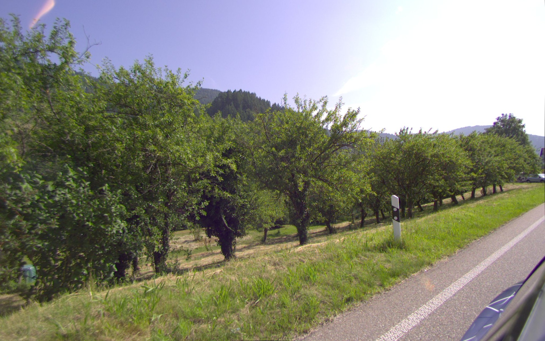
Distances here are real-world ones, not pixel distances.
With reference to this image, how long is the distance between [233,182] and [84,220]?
23.8ft

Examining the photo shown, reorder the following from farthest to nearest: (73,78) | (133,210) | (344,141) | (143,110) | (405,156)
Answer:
(405,156) → (344,141) → (143,110) → (133,210) → (73,78)

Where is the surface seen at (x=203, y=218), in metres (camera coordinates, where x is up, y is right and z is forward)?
(-2.49, -3.27, 14.14)

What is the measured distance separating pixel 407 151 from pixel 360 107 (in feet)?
26.3

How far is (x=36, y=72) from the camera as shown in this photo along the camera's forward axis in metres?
4.94

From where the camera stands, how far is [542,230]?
726 centimetres

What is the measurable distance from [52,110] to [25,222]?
232cm

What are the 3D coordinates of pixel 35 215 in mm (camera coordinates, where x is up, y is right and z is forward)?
(-792, -3968, 4783)

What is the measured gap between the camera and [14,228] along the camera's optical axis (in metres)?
4.69

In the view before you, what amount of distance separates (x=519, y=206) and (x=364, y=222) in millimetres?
18535

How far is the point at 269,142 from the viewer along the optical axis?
34.5 feet

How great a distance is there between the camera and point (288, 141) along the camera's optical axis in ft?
32.4

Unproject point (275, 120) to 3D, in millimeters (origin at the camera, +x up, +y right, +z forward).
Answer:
(1708, 243, 10718)

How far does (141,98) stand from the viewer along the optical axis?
7976 millimetres

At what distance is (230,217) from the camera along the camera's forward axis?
14106 millimetres

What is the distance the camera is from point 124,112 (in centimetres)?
779

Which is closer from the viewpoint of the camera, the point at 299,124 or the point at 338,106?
the point at 338,106

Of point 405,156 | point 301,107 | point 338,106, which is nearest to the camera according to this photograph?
point 338,106

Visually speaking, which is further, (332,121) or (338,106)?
(332,121)

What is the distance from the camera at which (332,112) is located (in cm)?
933

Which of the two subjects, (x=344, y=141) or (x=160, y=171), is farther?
(x=344, y=141)

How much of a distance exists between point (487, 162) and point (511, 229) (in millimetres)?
18136

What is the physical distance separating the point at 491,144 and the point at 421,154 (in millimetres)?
16678
